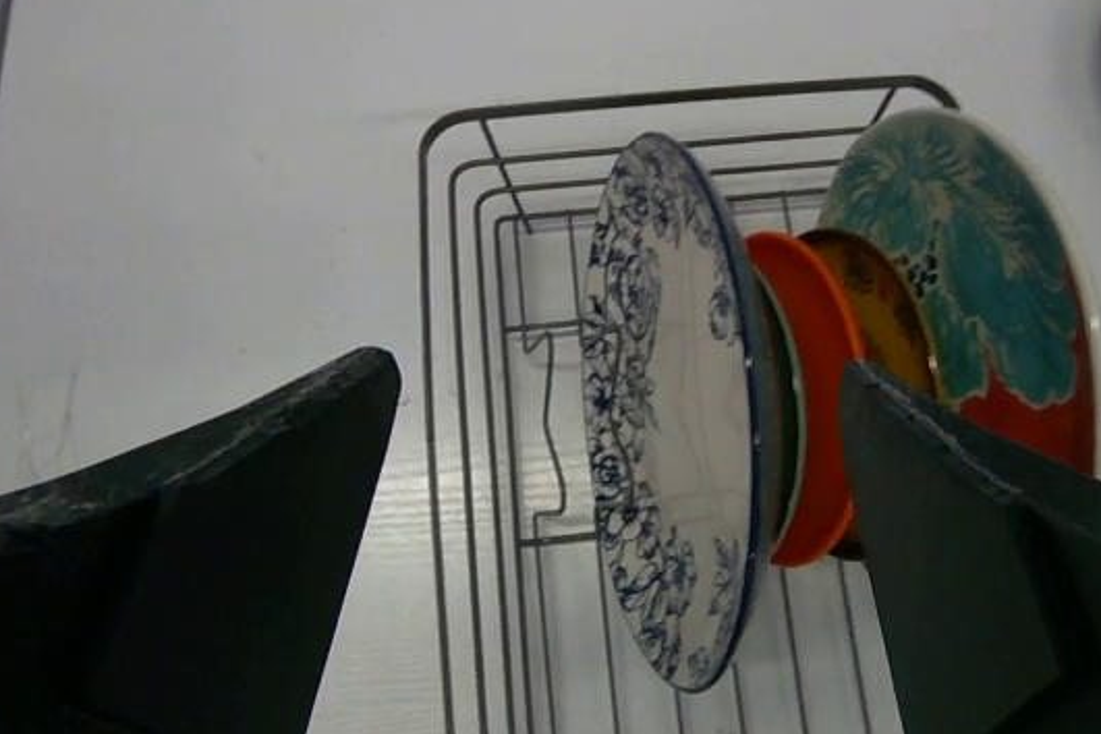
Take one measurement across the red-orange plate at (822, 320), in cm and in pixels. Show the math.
Real span ≈ 12.5 cm
Opposite edges: (802, 244), (826, 552)
Span in the image = sqrt((826 - 802)^2 + (552 - 244)^2) = 309 px
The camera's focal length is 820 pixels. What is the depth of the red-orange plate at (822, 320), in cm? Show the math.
Depth = focal length * real span / span in the image = 820 * 12.5 / 309 = 33.2 cm
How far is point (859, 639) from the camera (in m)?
0.406
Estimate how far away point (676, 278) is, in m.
0.314
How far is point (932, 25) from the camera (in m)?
0.521
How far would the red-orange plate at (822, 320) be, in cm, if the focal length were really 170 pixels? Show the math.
Depth = focal length * real span / span in the image = 170 * 12.5 / 309 = 6.9 cm
